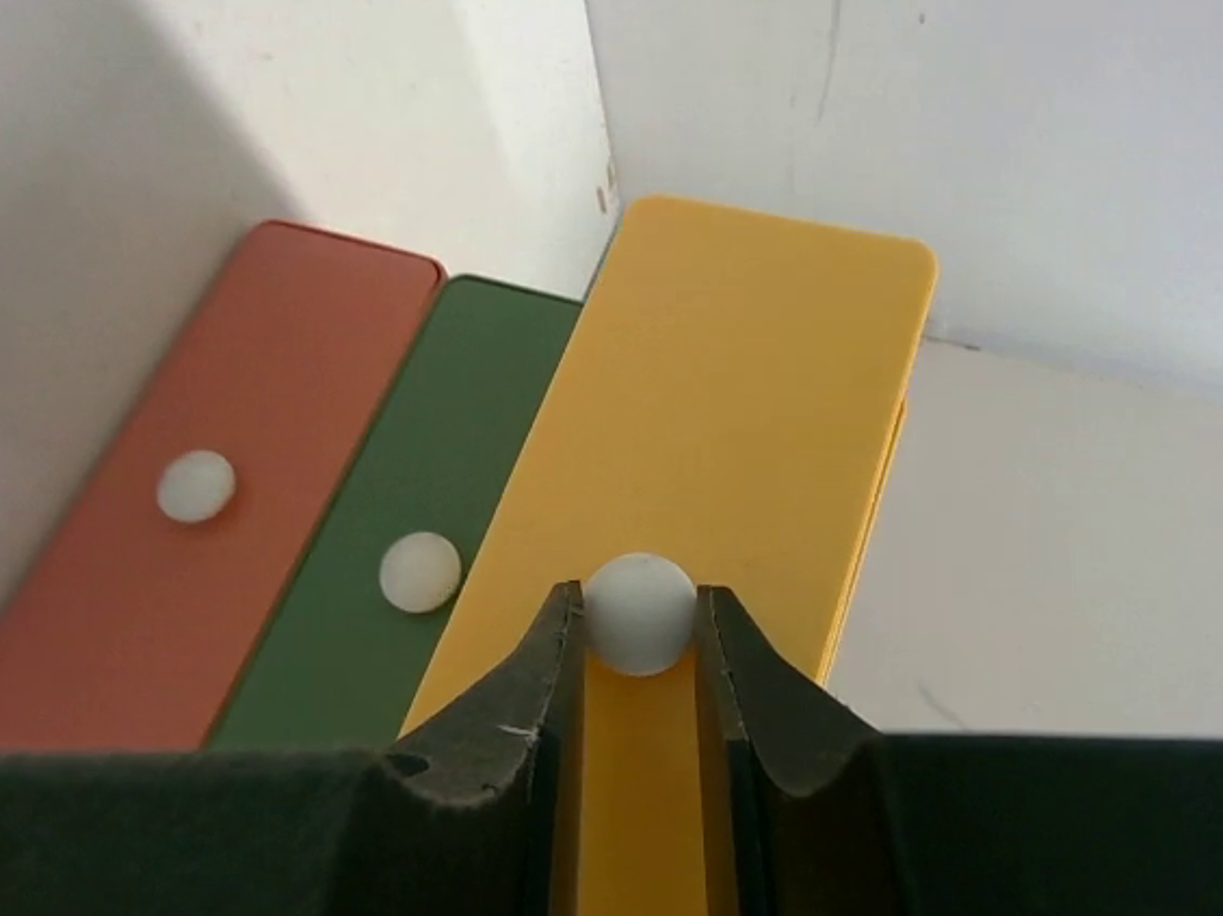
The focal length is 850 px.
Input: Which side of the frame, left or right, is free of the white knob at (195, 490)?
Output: right
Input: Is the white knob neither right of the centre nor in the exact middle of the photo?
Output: yes
